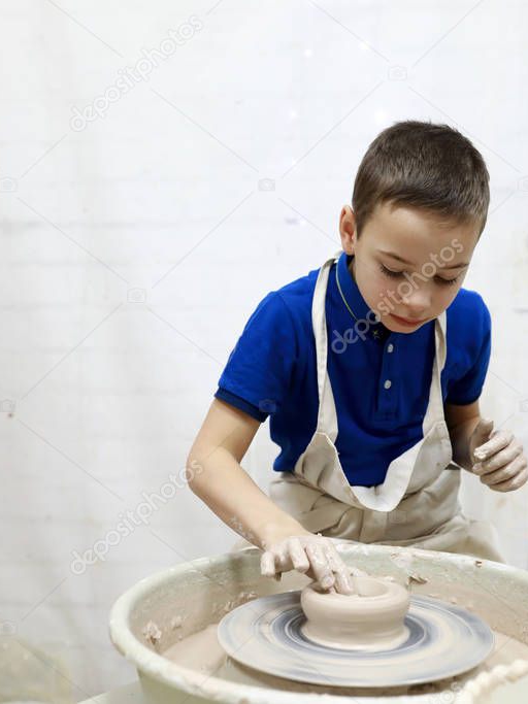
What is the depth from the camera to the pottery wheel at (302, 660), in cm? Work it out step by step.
Edges: (217, 637), (495, 644)
Physical size across the line of sight ≈ 35.3 cm
Size in pixels = √((495 - 217)² + (644 - 637)²) = 278 px
Focal length ≈ 820 px
Depth = focal length · physical size / size in pixels = 820 · 35.3 / 278 = 104.1 cm
